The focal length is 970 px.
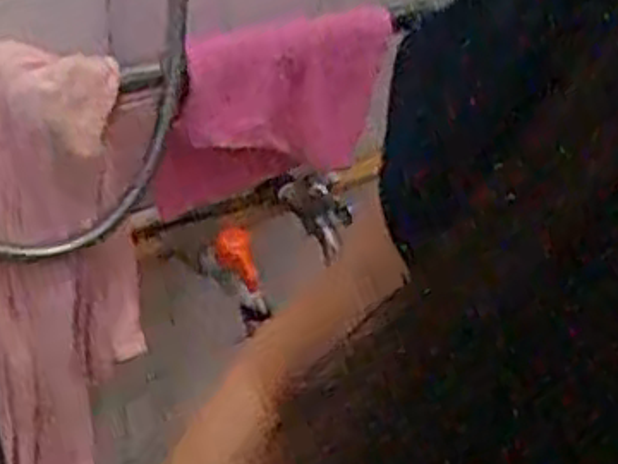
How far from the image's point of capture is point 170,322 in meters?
0.870

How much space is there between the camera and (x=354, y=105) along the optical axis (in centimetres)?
79.1

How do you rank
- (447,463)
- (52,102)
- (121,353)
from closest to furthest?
1. (447,463)
2. (52,102)
3. (121,353)

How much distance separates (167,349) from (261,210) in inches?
6.60

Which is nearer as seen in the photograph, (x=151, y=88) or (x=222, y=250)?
(x=151, y=88)

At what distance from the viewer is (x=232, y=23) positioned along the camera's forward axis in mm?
678

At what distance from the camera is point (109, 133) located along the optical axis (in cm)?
64.8

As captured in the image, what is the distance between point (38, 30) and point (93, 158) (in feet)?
0.428

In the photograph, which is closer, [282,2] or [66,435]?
[282,2]

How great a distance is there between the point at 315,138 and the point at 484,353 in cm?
30.3

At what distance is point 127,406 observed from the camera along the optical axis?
0.937 metres

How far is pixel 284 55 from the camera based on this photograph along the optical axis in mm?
698

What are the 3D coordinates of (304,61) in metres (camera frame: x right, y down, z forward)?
(-0.003, -0.126, 0.716)

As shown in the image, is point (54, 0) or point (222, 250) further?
point (222, 250)

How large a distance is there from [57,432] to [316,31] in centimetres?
38.6

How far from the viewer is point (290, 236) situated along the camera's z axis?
89.4 centimetres

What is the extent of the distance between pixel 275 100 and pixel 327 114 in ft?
0.213

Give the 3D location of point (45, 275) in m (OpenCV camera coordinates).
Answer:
(-0.187, 0.031, 0.682)

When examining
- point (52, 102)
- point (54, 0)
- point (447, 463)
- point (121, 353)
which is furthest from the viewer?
point (121, 353)

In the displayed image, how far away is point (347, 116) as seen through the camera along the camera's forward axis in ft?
2.607

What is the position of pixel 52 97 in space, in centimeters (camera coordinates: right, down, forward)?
(-16.6, -8.7, 62.5)

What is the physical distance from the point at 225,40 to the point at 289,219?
0.805 ft

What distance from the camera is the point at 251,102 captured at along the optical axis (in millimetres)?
708
